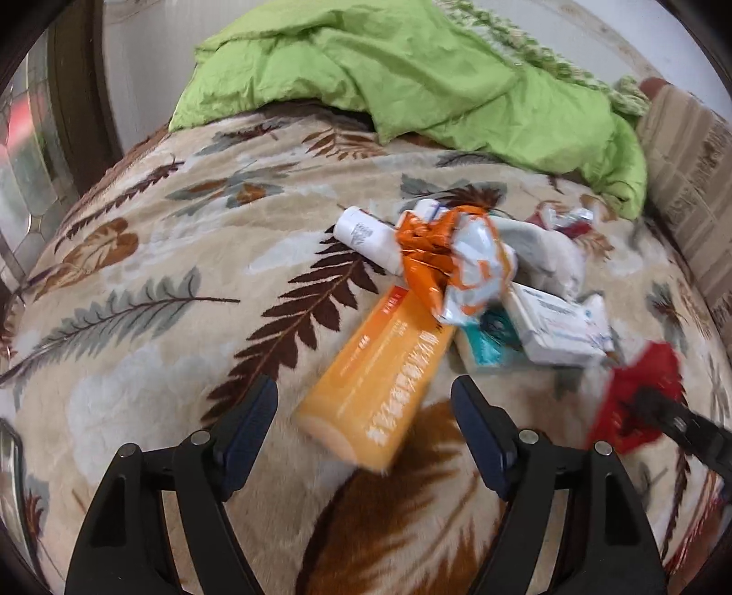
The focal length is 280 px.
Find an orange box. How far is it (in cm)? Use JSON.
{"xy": [359, 410], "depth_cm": 11.8}
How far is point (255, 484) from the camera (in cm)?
10.8
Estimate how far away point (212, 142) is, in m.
0.355
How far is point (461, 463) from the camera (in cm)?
12.6
